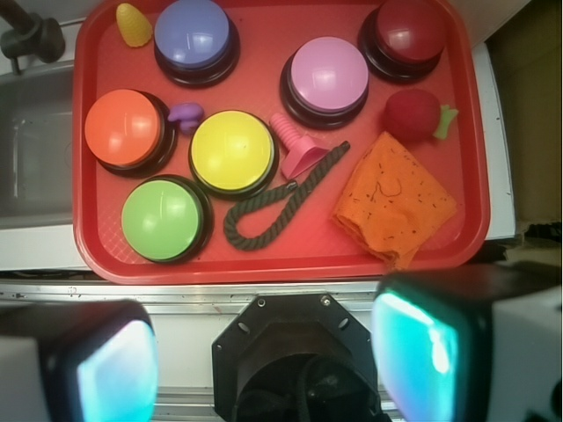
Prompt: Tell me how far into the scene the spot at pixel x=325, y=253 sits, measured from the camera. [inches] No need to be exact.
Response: 11 in

